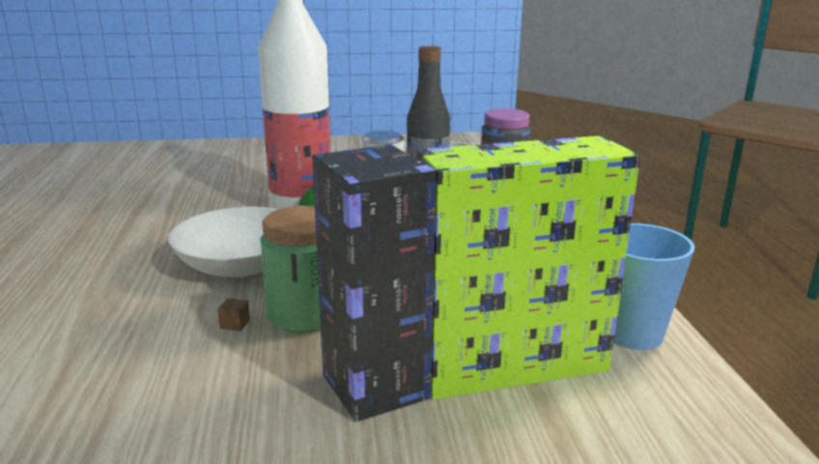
[INFO] greater camera distance (point [643, 248], the box located at [526, 260]): point [643, 248]
[INFO] greater camera distance (point [652, 350], point [297, 201]): point [297, 201]
[INFO] greater camera distance (point [253, 200], the cup located at [650, 284]): point [253, 200]
[INFO] greater camera distance (point [504, 185], point [297, 266]): point [297, 266]
